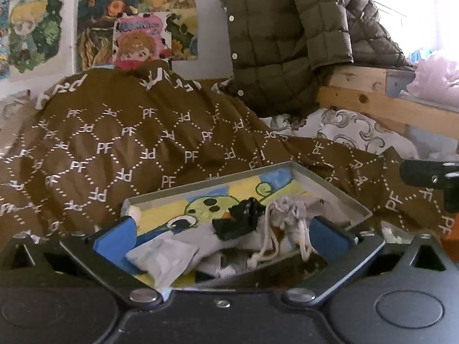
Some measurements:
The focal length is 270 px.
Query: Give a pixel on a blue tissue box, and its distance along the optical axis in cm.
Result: No blue tissue box in this image
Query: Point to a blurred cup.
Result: No blurred cup in view
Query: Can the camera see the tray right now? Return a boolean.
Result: True
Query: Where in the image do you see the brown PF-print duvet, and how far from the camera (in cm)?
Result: 119,150, 53 centimeters
